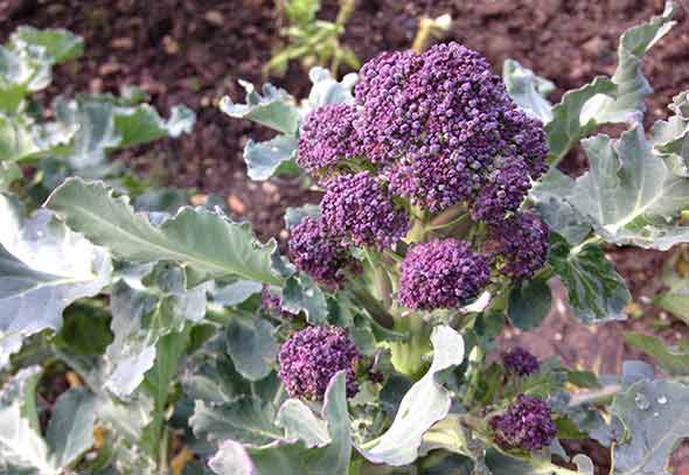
**In this image, is the purple sprouting broccoli located at (x=447, y=130) narrower than 200 mm? Answer yes or no.**
yes

**I'd like to know the width of the purple broccoli head located at (x=442, y=274). I need it in millimetres.**
37 mm

**Let me know the depth of the young leaf located at (x=165, y=239). I need it in millimetres.**
537 mm

**Please report the distance between the lens and the purple sprouting broccoli located at (x=447, y=130). I need it in millimetres.**
509 mm

